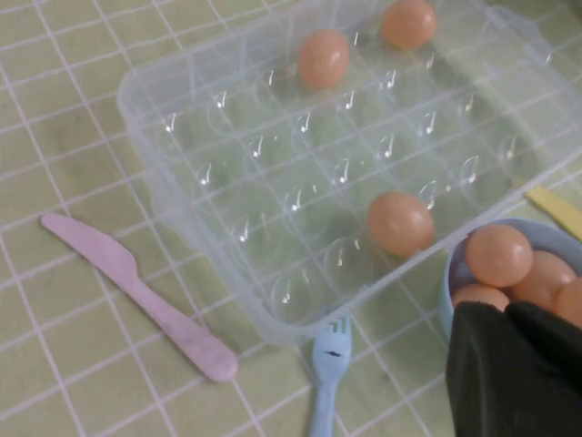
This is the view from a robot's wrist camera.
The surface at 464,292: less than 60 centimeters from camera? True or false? True.
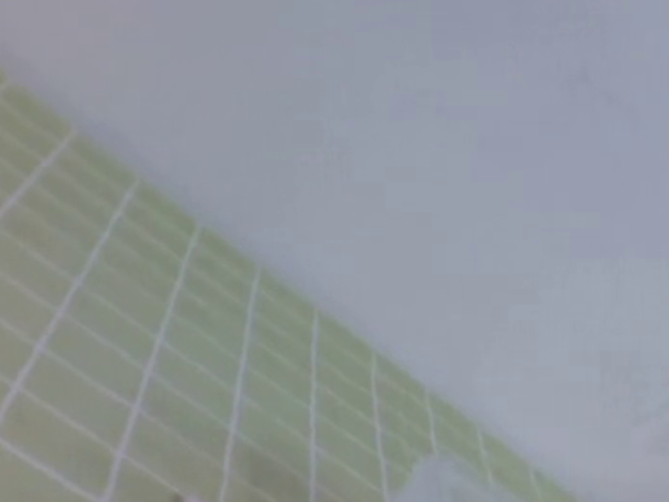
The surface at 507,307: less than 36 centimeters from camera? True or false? False.
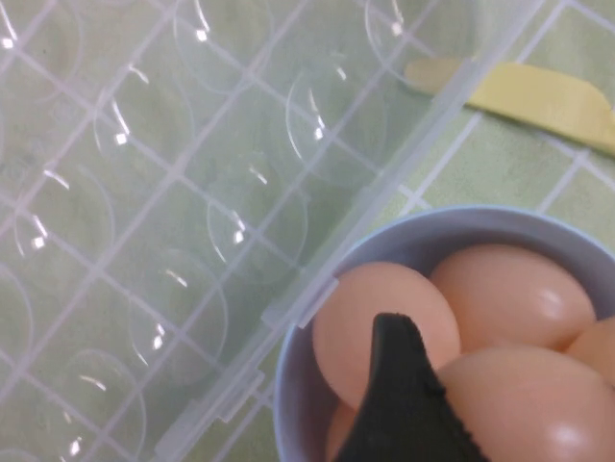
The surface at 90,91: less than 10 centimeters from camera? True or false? False.
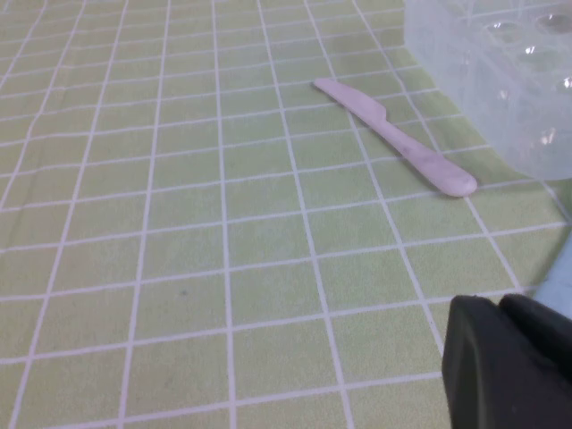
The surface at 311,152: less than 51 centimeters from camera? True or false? True.
